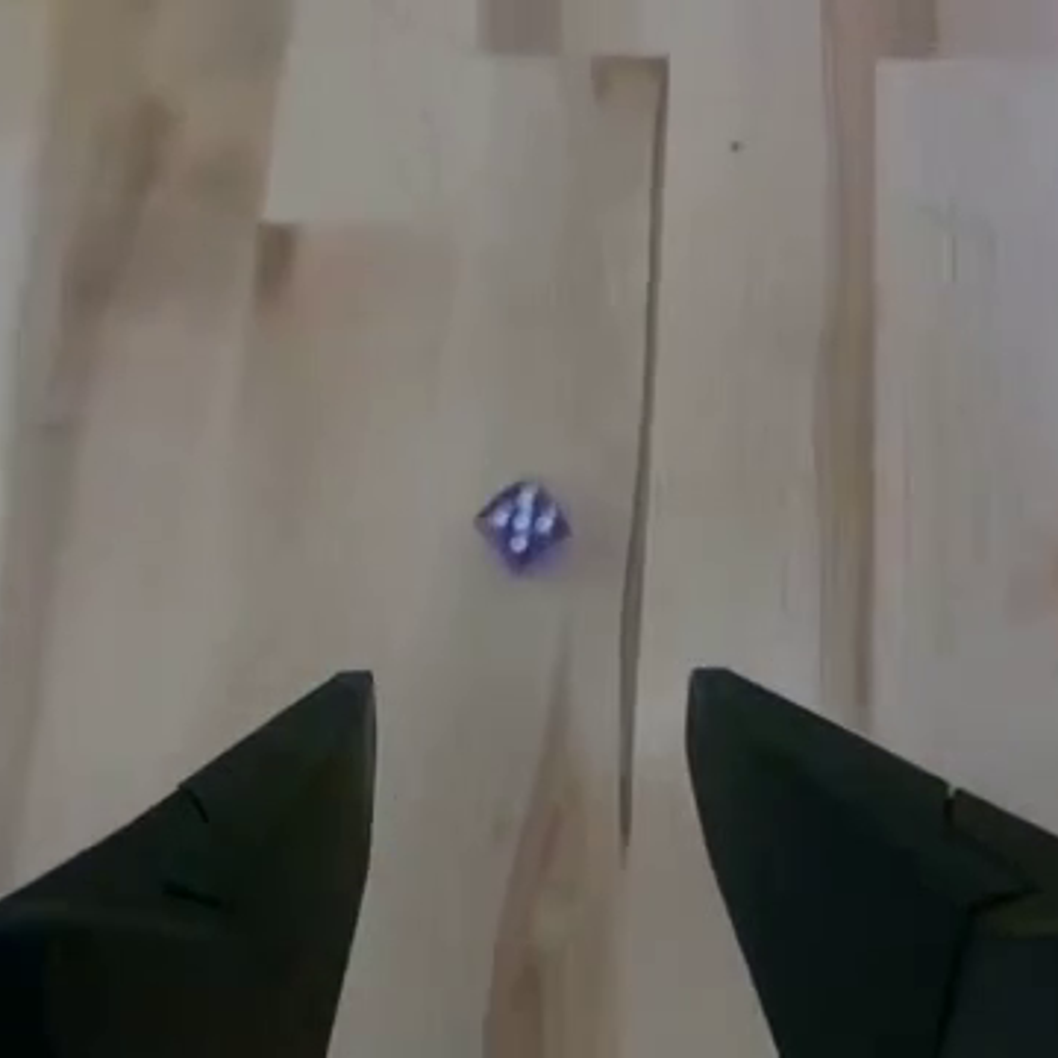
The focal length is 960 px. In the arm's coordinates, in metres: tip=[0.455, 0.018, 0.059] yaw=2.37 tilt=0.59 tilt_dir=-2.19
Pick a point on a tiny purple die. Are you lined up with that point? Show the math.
Tiny purple die: at (524, 527)
Going straight down, the gripper lands at: (547, 727)
Error right in the picture ~ -0.003 m
Error up in the picture ~ 0.039 m
Picture right, in the arm's axes = (cos(yaw), sin(yaw)) = (cos(2.37), sin(2.37)) = (-0.717, 0.697)
Picture up, in the arm's axes = (-sin(yaw), cos(yaw)) = (-0.697, -0.717)
Move = error right * picture right + error up * picture up = -0.003 * (-0.717, 0.697) + 0.039 * (-0.697, -0.717) = (-0.025, -0.030) m
Goal = tip + move = (0.455, 0.018) + (-0.025, -0.030) = (0.430, -0.012) m
Distance to move = sqrt((-0.025)**2 + (-0.030)**2) = 0.039 m
Lined up (within 0.02 m)? 0.039 >= 0.02, so no
